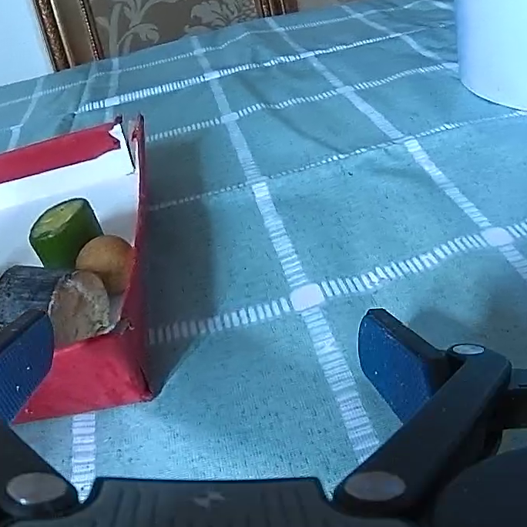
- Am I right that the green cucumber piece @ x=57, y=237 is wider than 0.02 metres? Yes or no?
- Yes
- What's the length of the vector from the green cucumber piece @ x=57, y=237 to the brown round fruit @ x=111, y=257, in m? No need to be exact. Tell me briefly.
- Looks like 0.03 metres.
